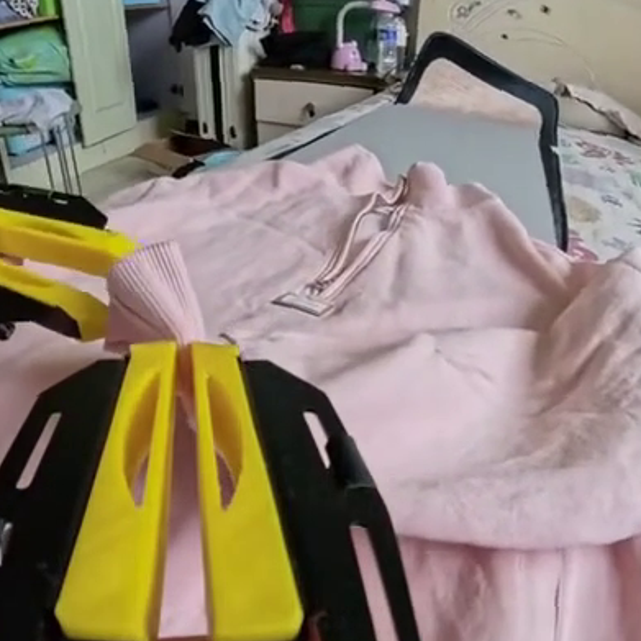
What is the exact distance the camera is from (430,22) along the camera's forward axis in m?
1.795

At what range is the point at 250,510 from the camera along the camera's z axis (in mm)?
73

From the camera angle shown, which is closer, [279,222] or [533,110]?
[279,222]

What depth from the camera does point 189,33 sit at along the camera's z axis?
1728 mm

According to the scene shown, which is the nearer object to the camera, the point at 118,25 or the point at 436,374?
the point at 436,374

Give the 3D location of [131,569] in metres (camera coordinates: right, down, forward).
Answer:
(-0.027, 0.037, 0.059)

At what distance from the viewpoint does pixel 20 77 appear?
64.13 inches

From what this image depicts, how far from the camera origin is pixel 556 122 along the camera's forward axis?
1358 millimetres

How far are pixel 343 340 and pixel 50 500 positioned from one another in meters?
0.288

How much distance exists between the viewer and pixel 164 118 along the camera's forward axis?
2484 millimetres

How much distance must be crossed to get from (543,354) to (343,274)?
0.185 meters

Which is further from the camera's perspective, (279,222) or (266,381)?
(279,222)

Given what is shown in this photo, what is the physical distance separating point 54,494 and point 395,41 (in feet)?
6.577

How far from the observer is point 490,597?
197mm

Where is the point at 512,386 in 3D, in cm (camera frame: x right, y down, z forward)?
(14.4, 4.5, 33.6)

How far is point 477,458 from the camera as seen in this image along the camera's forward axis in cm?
27.6

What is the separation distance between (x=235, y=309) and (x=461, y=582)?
251 millimetres

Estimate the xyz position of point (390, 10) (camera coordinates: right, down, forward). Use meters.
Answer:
(0.331, -1.162, 1.581)

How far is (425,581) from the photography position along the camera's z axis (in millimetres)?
207

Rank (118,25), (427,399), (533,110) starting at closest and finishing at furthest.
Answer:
(427,399), (533,110), (118,25)

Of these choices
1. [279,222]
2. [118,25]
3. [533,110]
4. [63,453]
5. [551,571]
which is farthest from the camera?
[118,25]

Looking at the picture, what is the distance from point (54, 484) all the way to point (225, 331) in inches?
10.66

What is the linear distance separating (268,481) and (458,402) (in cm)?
26.0
